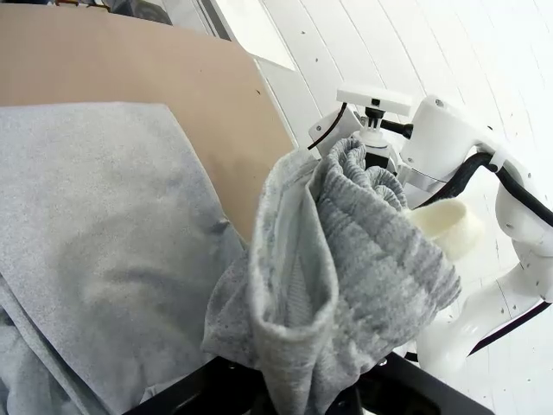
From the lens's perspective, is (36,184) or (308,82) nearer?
(36,184)

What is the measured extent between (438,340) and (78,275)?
703 mm

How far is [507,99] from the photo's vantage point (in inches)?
51.96

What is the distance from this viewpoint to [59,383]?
145mm

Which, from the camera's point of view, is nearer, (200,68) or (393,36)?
(200,68)

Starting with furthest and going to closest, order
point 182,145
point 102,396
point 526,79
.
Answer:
point 526,79 > point 182,145 > point 102,396

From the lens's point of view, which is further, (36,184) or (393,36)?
(393,36)

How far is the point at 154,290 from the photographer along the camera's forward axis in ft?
0.828

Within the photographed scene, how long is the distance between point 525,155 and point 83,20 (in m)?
2.037

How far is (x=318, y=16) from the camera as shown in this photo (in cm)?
140.5

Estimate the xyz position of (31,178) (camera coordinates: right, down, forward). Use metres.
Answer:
(-0.178, -0.023, 0.178)

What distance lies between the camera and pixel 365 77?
1477 mm

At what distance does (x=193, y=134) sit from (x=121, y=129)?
4.81 inches

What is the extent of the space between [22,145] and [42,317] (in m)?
0.126

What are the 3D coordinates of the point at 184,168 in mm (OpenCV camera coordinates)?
(-105, -49, 350)

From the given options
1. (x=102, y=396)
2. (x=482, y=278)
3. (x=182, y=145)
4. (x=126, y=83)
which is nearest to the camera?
(x=102, y=396)

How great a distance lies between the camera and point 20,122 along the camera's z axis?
176mm

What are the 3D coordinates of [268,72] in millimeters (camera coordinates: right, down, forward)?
(-35, -741, 1564)

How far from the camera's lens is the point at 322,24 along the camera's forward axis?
1.418 m

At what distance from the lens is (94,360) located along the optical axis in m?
0.176

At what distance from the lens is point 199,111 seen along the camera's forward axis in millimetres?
423

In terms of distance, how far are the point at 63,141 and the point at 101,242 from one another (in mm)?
91

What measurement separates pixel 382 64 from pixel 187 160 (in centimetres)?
144.4
